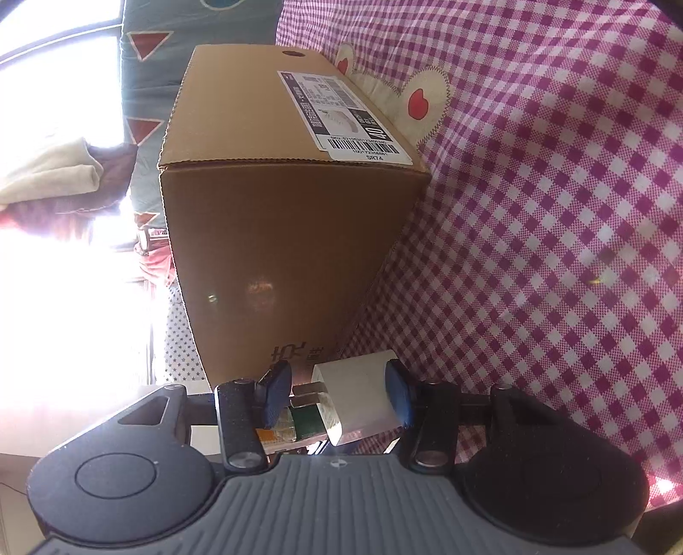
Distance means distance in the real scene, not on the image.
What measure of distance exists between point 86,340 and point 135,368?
1.533 ft

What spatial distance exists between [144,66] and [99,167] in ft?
1.705

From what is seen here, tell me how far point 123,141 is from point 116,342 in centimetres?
124.4

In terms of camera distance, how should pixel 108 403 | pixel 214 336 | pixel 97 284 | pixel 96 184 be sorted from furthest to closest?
pixel 97 284 > pixel 108 403 > pixel 96 184 > pixel 214 336

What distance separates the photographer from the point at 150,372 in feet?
5.111

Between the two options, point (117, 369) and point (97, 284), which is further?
point (97, 284)

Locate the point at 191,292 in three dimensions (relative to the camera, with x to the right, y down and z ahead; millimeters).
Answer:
(-77, 0, 152)

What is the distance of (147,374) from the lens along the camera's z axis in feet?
5.123

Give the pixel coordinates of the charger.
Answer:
(354, 392)

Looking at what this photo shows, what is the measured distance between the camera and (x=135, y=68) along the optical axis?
36.15 inches

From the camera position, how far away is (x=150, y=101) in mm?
1079

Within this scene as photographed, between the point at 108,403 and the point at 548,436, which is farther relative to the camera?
the point at 108,403

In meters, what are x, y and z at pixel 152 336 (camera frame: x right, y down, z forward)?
(-1.144, 0.271, 1.700)

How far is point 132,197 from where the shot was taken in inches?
56.46

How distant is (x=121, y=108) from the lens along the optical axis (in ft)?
3.414

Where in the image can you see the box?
[290,213]

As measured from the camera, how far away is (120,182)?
966mm

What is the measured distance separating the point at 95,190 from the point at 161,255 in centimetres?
94.5

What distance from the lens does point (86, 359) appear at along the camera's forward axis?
5.079 feet
